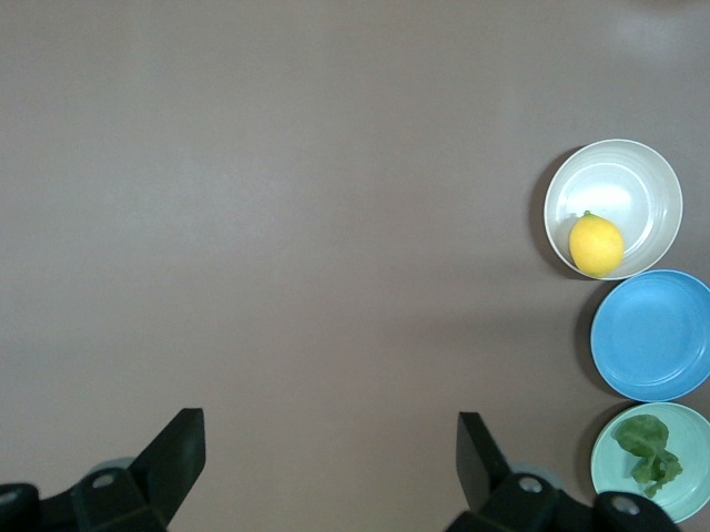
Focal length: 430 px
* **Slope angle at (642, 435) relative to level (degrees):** 11
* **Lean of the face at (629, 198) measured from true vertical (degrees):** 88
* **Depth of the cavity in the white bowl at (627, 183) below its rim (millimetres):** 16
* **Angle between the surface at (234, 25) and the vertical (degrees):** 90
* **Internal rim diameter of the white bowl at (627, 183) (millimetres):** 183
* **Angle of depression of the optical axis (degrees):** 85
